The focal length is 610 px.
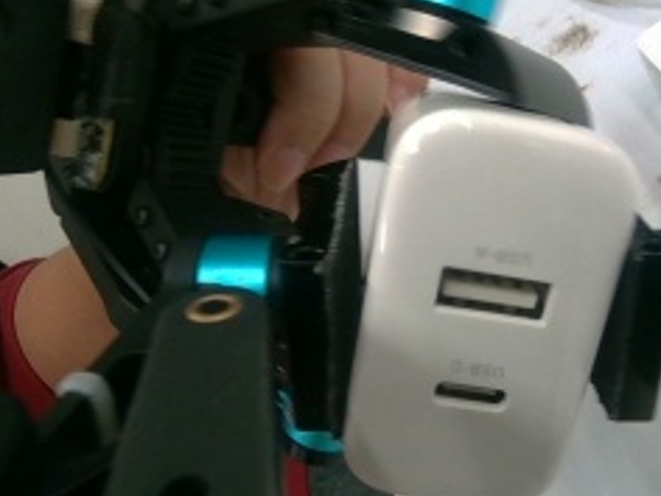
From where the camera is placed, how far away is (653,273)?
0.079 meters

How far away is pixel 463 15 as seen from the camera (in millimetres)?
102

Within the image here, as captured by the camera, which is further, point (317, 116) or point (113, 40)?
point (317, 116)

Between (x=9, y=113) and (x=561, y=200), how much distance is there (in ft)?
0.391

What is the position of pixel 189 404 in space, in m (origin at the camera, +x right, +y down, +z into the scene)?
(-0.013, 0.014, 0.059)

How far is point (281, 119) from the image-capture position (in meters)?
0.172

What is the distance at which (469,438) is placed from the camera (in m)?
0.088

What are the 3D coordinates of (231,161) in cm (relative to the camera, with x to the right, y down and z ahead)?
(-2.7, -2.5, 17.6)

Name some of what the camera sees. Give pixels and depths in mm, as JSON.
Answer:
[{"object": "glossy white charger", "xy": [483, 326], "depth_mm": 82}]

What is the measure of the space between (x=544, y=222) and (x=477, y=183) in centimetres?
1.0

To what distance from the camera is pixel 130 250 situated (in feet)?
0.495

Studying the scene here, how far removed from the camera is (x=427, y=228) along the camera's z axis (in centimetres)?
7.9

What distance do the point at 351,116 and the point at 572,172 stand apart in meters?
0.114

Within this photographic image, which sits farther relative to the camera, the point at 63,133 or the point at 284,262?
the point at 63,133

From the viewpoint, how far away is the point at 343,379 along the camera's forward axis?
9.0cm

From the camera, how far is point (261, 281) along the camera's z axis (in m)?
0.081

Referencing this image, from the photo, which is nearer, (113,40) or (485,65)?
(485,65)

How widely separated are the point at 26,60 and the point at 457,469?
12.1cm
